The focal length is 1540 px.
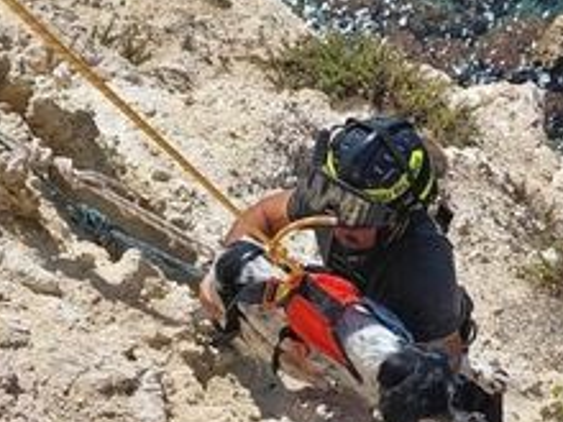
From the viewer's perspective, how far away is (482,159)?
9.95 metres

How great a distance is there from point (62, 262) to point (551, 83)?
27.2ft

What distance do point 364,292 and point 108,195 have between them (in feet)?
5.79

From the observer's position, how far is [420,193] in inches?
245

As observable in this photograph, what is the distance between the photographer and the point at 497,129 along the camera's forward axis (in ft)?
35.5

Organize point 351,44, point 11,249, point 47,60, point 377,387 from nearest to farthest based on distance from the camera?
point 377,387 → point 11,249 → point 47,60 → point 351,44

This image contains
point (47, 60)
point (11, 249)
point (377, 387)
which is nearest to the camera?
point (377, 387)

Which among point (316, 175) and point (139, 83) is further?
point (139, 83)

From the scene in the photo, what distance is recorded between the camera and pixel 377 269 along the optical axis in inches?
258

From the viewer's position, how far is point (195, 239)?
791cm

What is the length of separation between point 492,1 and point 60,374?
9967 millimetres

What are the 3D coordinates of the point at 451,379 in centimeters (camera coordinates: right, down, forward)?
(64, 64, 578)

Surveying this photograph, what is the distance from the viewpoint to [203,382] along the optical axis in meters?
7.01

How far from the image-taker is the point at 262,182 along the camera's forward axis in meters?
8.84

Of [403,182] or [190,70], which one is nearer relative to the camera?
[403,182]

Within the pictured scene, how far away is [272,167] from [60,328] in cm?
265

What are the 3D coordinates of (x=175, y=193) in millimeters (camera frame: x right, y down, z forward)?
(-567, -94, 8297)

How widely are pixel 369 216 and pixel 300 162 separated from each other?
9.96ft

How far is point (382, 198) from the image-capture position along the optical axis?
6.14 meters

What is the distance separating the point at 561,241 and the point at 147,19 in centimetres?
310

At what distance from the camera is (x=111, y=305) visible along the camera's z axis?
23.4 ft

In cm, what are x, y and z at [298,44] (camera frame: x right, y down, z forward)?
(11, -111, 1041)

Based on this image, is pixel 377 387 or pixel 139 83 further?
pixel 139 83
